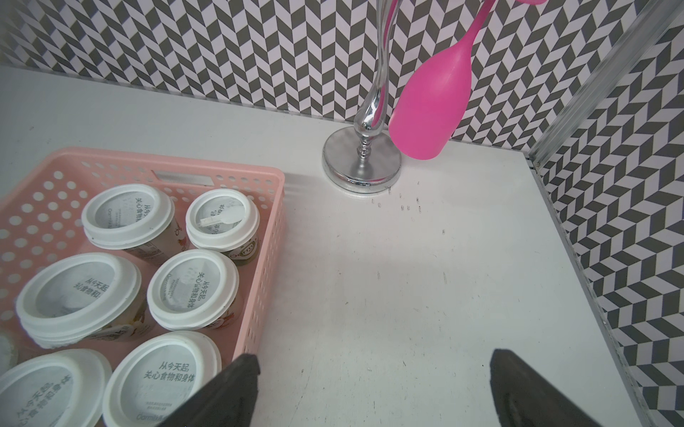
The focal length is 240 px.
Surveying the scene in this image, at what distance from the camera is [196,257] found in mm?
237

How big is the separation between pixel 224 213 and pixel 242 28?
328mm

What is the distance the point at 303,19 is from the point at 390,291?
426mm

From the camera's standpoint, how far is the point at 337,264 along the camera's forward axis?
338 mm

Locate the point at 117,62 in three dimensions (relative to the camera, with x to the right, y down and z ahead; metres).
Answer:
(-0.450, -0.280, 0.448)

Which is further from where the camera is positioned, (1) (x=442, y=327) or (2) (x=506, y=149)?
(2) (x=506, y=149)

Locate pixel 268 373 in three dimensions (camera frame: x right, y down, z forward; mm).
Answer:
(-96, 152, 258)

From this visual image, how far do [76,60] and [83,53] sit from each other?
27 mm

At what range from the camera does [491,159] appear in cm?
52.3

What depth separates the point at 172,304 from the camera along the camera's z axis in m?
0.21

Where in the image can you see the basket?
(263, 235)

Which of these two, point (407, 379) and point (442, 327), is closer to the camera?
point (407, 379)

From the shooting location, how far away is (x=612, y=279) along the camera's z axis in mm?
411

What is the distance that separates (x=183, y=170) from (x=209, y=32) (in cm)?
27.9

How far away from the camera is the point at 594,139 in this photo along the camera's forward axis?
0.48 meters

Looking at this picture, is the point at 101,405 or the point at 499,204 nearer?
the point at 101,405

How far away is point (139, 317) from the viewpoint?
232mm

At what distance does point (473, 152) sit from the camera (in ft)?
1.73
